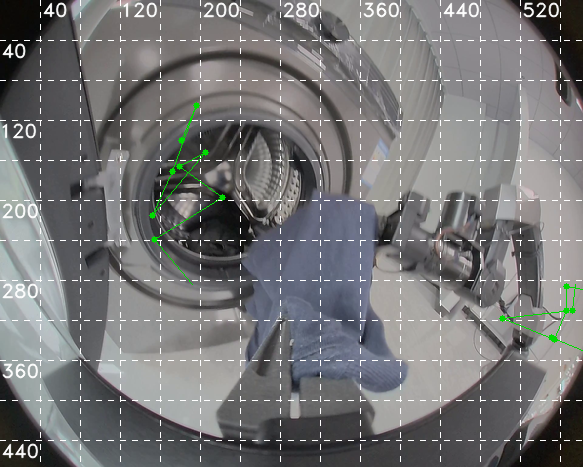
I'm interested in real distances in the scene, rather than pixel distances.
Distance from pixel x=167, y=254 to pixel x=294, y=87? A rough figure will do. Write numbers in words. thirty-two centimetres
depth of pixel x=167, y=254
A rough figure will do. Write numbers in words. twenty-two centimetres
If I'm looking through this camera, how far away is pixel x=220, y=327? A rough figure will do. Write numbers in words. thirty-six centimetres
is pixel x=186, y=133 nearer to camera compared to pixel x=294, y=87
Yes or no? yes
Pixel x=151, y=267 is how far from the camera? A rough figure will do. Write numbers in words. twenty centimetres
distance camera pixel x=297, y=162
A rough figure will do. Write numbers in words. twenty-eight centimetres
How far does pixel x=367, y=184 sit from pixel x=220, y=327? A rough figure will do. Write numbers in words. fifty-three centimetres
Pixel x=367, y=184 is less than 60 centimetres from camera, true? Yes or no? yes
